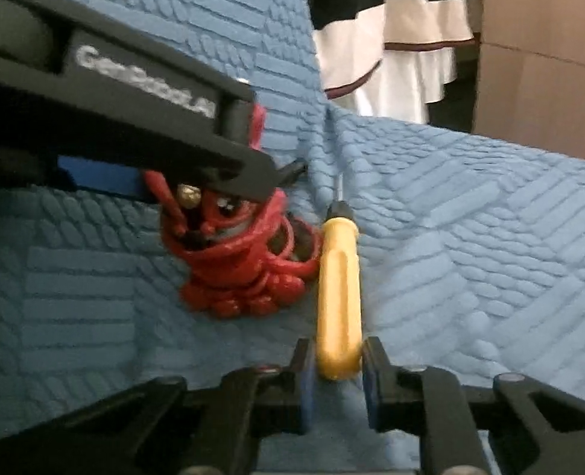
[INFO] farther one between the wooden drawer cabinet seen at <581, 20> and the yellow-handled screwdriver seen at <340, 292>: The wooden drawer cabinet.
[INFO] the point at <182, 281> range from camera: 247 millimetres.
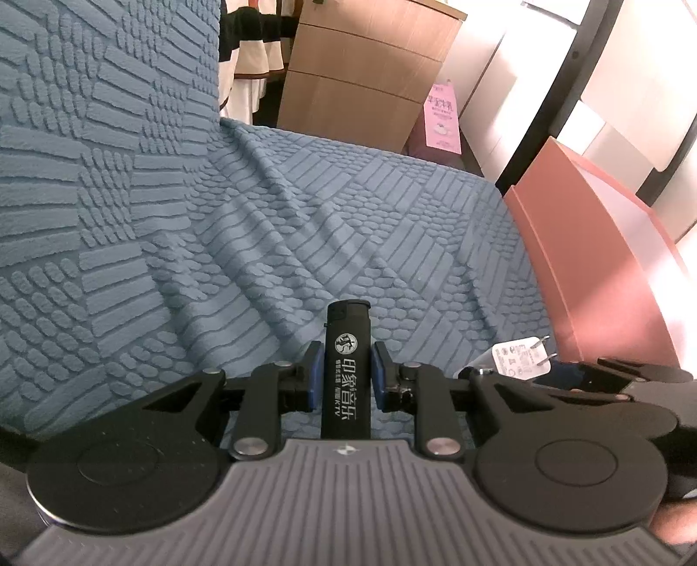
[INFO] farther one between the blue textured sofa seat seen at <305, 227> and the black lighter seen at <346, 375>: The blue textured sofa seat.
[INFO] the point at <262, 396> range from camera: 80 millimetres.
